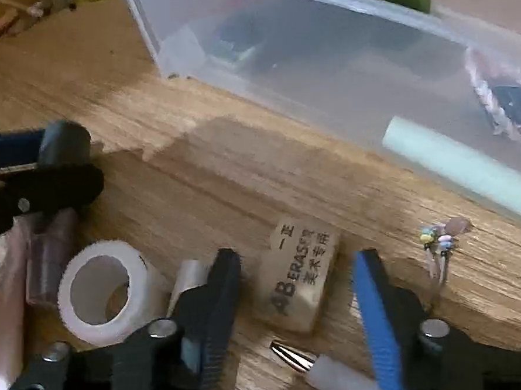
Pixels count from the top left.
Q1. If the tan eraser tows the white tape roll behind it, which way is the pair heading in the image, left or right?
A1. right

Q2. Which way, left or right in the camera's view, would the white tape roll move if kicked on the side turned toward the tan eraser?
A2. left

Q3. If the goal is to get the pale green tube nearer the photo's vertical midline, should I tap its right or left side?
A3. right

